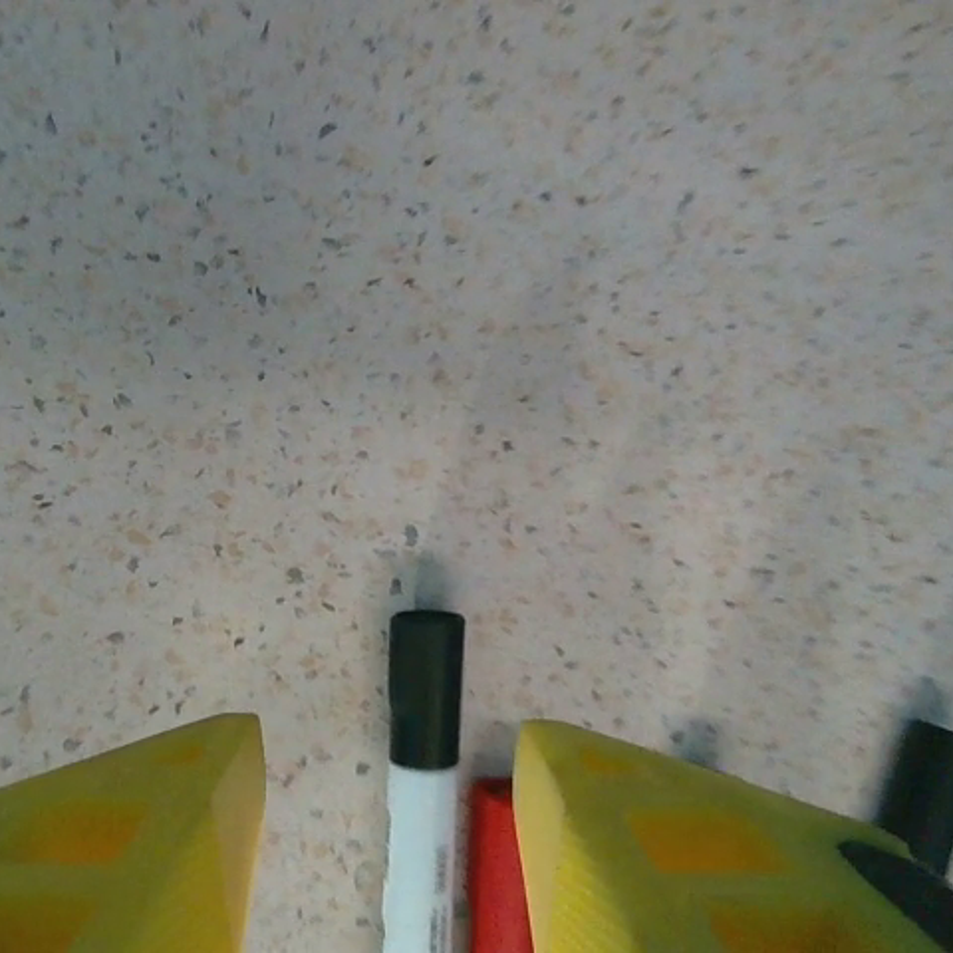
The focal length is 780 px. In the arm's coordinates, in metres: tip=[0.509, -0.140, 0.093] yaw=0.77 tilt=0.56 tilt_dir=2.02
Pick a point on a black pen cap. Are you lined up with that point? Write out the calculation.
Black pen cap: pixel (427, 687)
Where the gripper would land: (321, 654)
Error right in the image ≈ 0.020 m
Error up in the image ≈ -0.005 m
Image right, in the arm's axes = (cos(yaw), sin(yaw)) = (cos(0.77), sin(0.77)) = (0.718, 0.696)
Image up, in the arm's axes = (-sin(yaw), cos(yaw)) = (-0.696, 0.718)
Move = error right × image right + error up × image up = 0.020 × (0.718, 0.696) + (-0.005) × (-0.696, 0.718) = (0.018, 0.010) m
New position = tip + move = (0.509, -0.140) + (0.018, 0.010) = (0.527, -0.130) m
Distance to move = √(0.018² + 0.010²) = 0.021 m
Lined up (within 0.02 m)? 0.021 ≥ 0.02, so no
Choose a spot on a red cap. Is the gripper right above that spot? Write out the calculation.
Red cap: pixel (491, 870)
Where the gripper would land: (321, 654)
Error right in the image ≈ 0.034 m
Error up in the image ≈ -0.044 m
Image right, in the arm's axes = (cos(yaw), sin(yaw)) = (cos(0.77), sin(0.77)) = (0.718, 0.696)
Image up, in the arm's axes = (-sin(yaw), cos(yaw)) = (-0.696, 0.718)
Move = error right × image right + error up × image up = 0.034 × (0.718, 0.696) + (-0.044) × (-0.696, 0.718) = (0.055, -0.008) m
New position = tip + move = (0.509, -0.140) + (0.055, -0.008) = (0.564, -0.148) m
Distance to move = √(0.055² + (-0.008)²) = 0.056 m
Lined up (within 0.02 m)? 0.056 ≥ 0.02, so no
